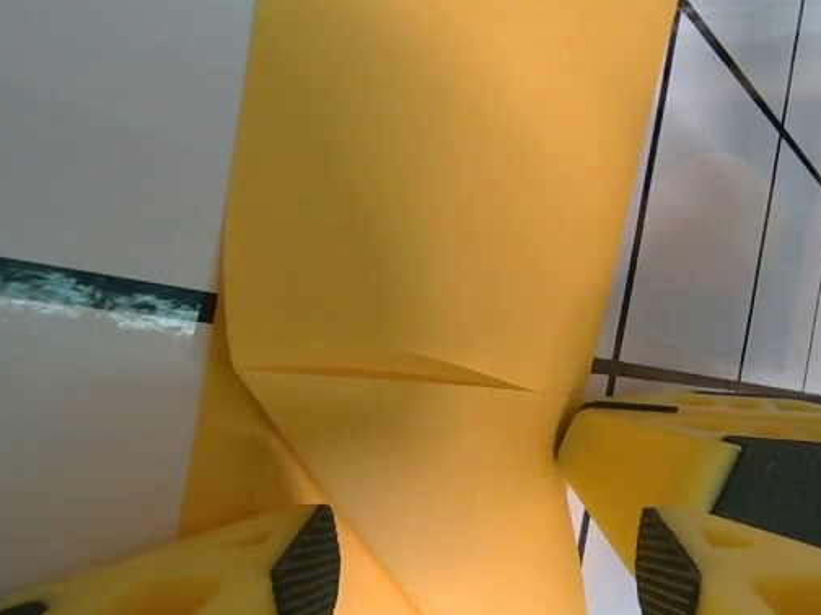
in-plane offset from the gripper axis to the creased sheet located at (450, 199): left by 0.6 centimeters, then up by 3.7 centimeters
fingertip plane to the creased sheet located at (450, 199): 4.1 centimeters
